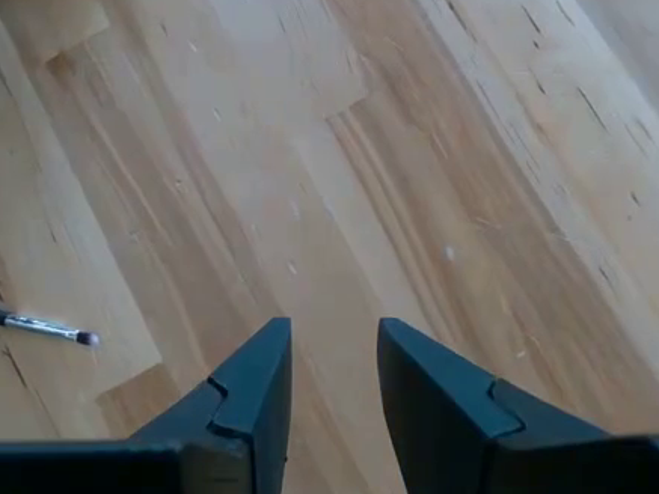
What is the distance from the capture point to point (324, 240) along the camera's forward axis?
200 mm

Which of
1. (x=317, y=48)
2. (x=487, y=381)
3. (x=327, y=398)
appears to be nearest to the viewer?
(x=487, y=381)

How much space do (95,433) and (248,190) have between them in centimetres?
11.6

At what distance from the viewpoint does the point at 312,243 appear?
20.0cm

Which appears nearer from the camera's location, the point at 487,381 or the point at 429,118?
the point at 487,381

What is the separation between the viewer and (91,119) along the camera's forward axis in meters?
0.208

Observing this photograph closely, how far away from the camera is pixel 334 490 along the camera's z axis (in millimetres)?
186

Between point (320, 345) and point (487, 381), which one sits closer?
point (487, 381)

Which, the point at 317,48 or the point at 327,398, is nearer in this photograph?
the point at 327,398

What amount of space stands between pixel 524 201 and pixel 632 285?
0.052 meters

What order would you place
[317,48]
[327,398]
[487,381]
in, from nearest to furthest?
[487,381], [327,398], [317,48]

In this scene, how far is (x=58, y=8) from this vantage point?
0.216 m

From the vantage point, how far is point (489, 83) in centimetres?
20.9

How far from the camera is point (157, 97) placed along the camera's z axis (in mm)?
209

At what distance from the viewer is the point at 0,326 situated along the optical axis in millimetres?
196

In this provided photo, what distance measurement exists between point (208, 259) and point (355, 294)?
6.1cm

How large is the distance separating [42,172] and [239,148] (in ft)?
0.285

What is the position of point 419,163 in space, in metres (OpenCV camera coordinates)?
(0.036, -0.034, 0.204)

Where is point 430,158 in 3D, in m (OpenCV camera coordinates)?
(0.041, -0.036, 0.204)

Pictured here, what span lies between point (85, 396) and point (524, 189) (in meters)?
0.196

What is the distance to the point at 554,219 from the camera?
20.0 centimetres

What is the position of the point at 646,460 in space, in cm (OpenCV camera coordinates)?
(2.4, 1.6, 3.9)

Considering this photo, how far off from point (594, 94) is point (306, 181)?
0.123 m
